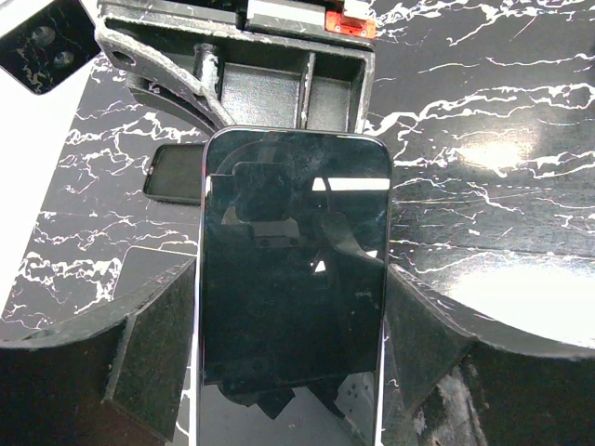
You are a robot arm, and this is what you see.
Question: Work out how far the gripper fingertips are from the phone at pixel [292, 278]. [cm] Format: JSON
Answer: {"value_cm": 1.6}

